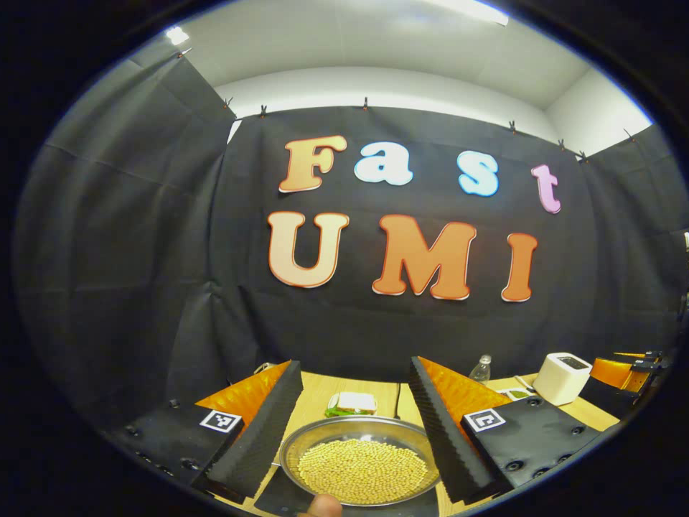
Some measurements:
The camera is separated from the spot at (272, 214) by 88.0 centimetres.
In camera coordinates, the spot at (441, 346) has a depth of 72.6 centimetres.
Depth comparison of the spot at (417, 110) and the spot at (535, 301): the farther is the spot at (417, 110).
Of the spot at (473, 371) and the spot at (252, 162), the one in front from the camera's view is the spot at (473, 371).
